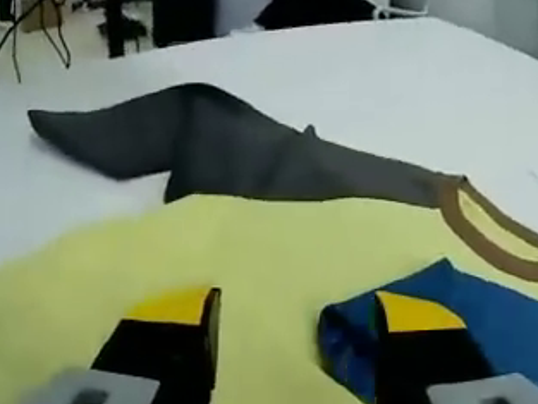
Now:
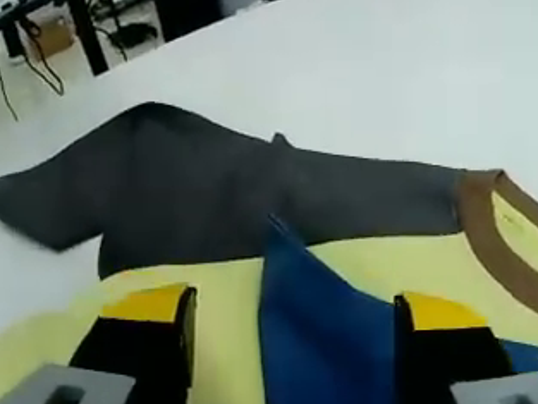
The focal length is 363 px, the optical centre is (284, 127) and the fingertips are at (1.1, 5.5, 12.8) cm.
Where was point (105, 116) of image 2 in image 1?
[156, 86]
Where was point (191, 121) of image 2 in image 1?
[236, 104]
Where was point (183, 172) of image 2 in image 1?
[236, 140]
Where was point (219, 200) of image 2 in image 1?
[266, 164]
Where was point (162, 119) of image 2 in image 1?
[211, 98]
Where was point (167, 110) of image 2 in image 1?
[216, 92]
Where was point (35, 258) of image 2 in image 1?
[91, 183]
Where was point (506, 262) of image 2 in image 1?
[466, 229]
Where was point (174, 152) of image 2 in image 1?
[226, 124]
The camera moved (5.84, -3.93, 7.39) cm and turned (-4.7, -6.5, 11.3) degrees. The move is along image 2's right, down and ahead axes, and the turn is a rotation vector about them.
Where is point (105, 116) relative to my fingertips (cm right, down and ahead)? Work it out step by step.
Match in image 1: (156, 86)
Lens distortion: too large to triangulate
Depth: about 31.6 cm
Right of the camera: about -17.0 cm
Down from the camera: about -1.1 cm
Offset = (right, down, depth) - fingertips = (-17.0, -1.1, 31.6) - (1.1, 5.5, 12.8) = (-18.1, -6.6, 18.8) cm
Is that point where the fingertips would close? no
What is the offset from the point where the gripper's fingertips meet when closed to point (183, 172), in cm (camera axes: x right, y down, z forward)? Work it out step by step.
Match in image 1: (236, 140)
Lens distortion: small
Corrected for the turn = (236, 140) rotated by (4.7, 6.5, -11.3) degrees = (278, 115)
Disparity in x = 278 - 183 = 95 px
Pixels from centre = 278 - 284 = -6 px
Depth = (focal length * move right - pixels from centre * move ahead) / disparity = (363 * 5.84 - (-6) * 7.39) / 95 = (2119.92 - (-44.34)) / 95 = 2164.26 / 95 = 22.8 cm
Right of the camera: about -6.5 cm
Down from the camera: about 3.0 cm
Offset = (right, down, depth) - fingertips = (-6.5, 3.0, 22.8) - (1.1, 5.5, 12.8) = (-7.6, -2.5, 10.0) cm
Is that point where the fingertips would close? no
